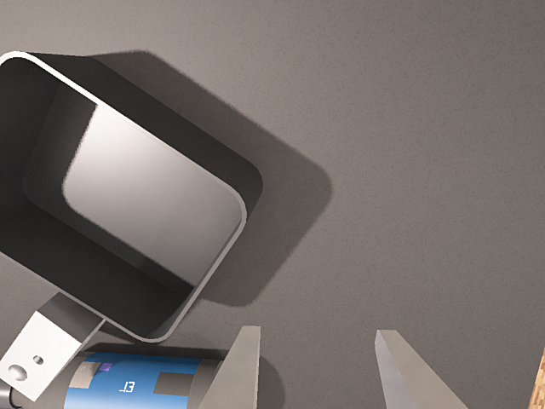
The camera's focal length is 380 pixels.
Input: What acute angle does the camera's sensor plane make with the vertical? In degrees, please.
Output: Approx. 70°.
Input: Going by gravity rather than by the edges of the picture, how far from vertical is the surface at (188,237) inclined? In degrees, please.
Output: Approx. 90°.
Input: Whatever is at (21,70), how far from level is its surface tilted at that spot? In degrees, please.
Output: Approx. 90°.
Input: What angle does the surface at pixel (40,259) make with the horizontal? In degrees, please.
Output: Approx. 90°.
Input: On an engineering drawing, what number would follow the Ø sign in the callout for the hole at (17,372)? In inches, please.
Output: Approx. 0.5 inches.
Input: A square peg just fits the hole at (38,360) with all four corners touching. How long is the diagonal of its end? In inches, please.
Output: Approx. 0.3 inches.
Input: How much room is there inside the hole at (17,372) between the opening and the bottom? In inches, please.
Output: Approx. 0.3 inches.
